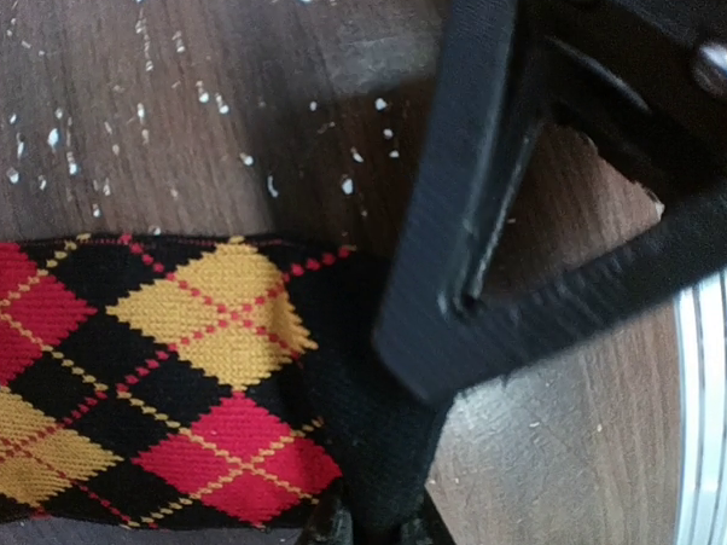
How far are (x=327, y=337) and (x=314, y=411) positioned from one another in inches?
0.75

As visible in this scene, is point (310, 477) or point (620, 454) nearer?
point (310, 477)

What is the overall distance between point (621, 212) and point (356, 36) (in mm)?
106

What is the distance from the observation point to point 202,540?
91mm

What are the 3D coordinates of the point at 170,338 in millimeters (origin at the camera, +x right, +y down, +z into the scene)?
(-44, 15, 86)

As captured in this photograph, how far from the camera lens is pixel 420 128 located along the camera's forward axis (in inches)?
4.12

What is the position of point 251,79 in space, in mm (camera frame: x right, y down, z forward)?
(-28, -49, 93)

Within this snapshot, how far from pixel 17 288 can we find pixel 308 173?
8.0cm

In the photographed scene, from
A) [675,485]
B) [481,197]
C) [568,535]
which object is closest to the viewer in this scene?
[481,197]

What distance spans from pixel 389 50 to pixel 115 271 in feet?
0.30

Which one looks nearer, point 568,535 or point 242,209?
point 242,209

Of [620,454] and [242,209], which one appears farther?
[620,454]

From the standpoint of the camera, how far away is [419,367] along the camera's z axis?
0.225 ft

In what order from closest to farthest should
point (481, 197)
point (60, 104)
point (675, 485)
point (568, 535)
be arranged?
point (481, 197) < point (60, 104) < point (568, 535) < point (675, 485)

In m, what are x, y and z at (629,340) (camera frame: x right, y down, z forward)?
(0.099, 0.025, 0.127)

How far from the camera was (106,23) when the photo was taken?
82 mm

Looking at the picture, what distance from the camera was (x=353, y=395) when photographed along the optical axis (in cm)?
8.5

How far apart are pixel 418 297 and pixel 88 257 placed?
75mm

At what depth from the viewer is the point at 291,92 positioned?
0.10 m

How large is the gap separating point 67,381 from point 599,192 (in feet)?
0.55

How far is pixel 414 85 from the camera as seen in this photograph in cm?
10.4

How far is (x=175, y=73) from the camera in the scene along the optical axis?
0.09m

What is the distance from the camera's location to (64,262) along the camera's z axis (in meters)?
0.08
